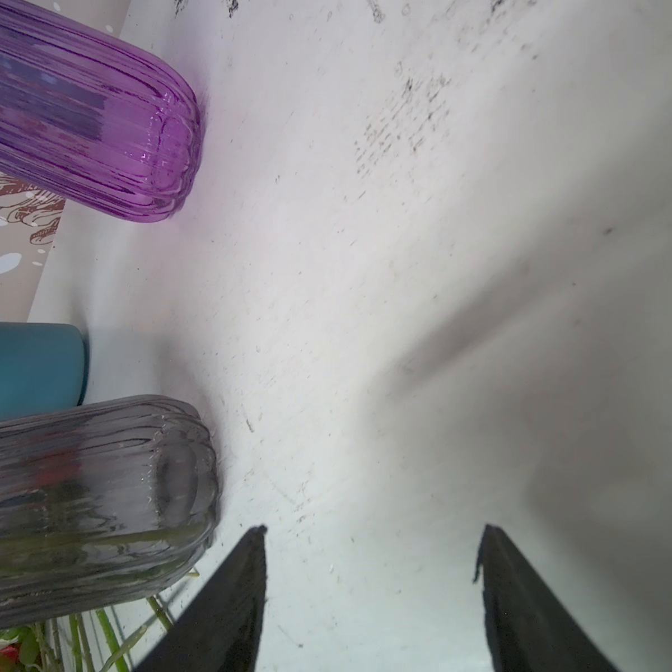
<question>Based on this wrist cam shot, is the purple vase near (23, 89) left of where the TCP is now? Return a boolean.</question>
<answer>True</answer>
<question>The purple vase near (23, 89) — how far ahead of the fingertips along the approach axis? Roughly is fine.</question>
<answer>In the gripper's forward direction, the gap from the tips to the purple vase near (23, 89) measures 0.19 m.</answer>
